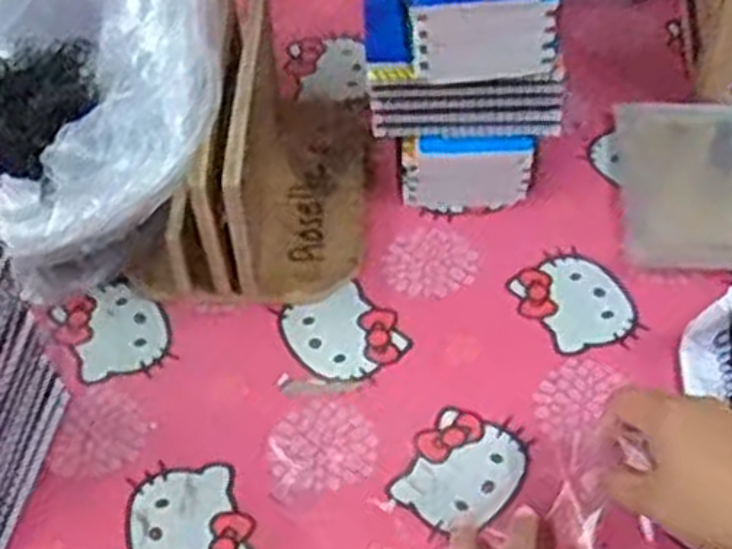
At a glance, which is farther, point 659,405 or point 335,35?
point 335,35

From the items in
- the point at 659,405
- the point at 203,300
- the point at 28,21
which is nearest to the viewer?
the point at 659,405

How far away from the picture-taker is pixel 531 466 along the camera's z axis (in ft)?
2.182

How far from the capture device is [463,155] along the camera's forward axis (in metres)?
0.751

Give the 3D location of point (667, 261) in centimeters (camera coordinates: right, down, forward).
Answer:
(21.6, -0.9, 75.3)

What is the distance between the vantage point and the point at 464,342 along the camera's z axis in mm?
720

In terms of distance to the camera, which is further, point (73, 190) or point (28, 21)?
point (28, 21)

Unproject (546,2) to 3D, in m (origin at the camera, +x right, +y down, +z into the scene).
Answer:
(0.112, -0.168, 0.658)

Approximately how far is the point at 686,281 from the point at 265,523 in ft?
1.104

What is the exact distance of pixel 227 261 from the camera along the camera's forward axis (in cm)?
69.2

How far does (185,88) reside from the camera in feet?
2.147

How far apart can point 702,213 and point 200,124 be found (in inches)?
15.24

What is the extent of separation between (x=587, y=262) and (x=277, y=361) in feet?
0.762

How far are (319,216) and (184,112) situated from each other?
15.0cm

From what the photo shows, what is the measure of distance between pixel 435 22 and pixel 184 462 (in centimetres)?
32.1

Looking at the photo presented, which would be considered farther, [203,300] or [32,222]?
[203,300]

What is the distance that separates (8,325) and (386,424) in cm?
24.2

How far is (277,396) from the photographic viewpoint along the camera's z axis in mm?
689

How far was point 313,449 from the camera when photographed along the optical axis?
66.5 centimetres

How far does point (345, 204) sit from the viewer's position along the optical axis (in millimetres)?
770

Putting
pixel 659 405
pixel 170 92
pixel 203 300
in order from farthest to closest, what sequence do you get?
pixel 203 300, pixel 170 92, pixel 659 405

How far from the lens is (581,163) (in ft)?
2.648

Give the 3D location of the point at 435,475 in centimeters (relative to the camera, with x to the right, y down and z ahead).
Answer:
(4.4, 12.6, 65.7)
